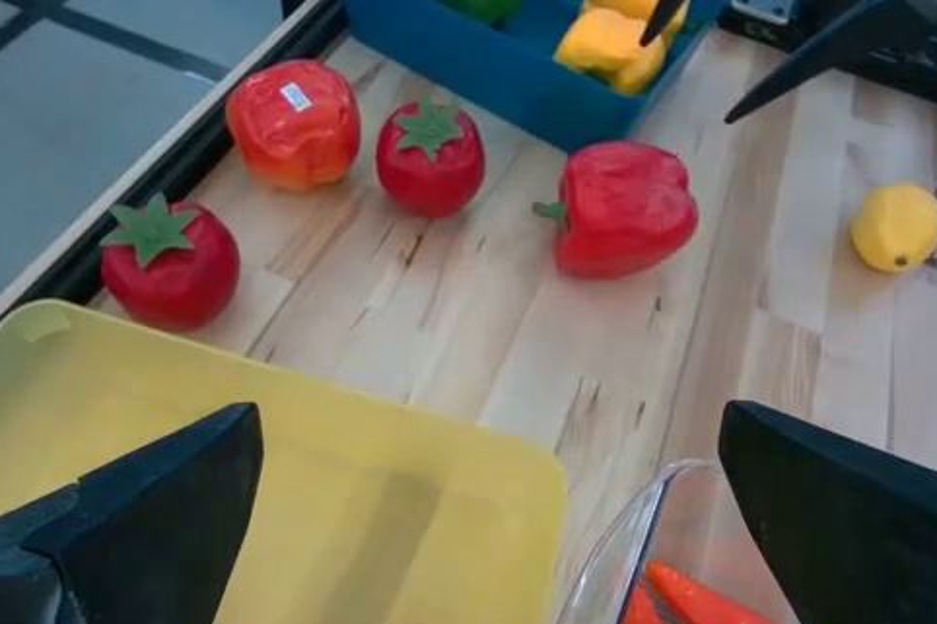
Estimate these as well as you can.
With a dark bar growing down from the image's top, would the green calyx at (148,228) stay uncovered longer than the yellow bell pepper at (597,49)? yes
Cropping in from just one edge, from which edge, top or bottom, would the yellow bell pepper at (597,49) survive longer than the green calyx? bottom
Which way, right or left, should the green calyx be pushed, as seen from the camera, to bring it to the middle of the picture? right
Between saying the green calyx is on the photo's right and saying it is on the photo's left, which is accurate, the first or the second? the second
